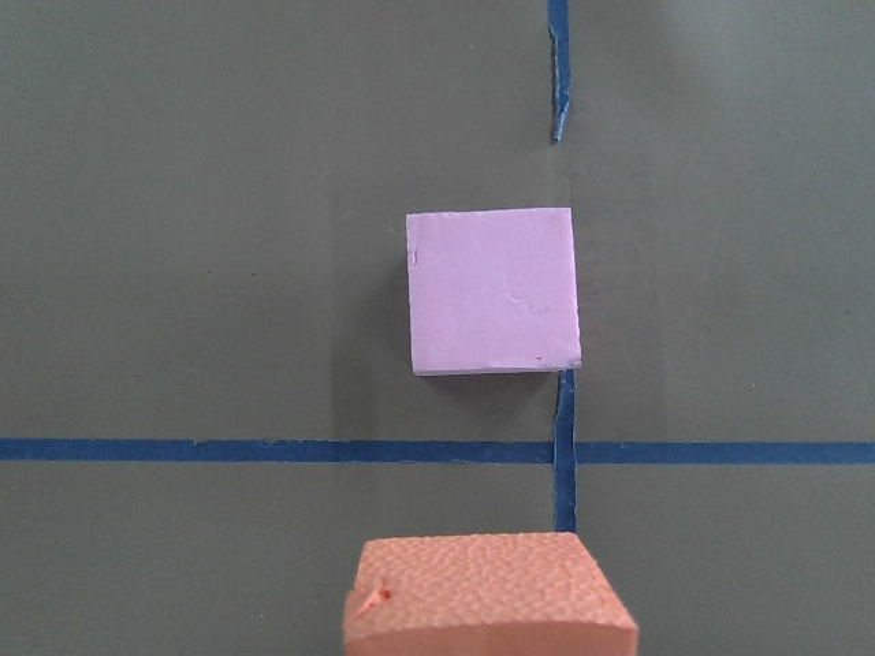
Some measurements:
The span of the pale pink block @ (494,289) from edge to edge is 6.2 centimetres.
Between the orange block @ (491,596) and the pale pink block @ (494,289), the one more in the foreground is the orange block.
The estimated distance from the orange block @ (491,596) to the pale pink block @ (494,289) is 13.5 centimetres.
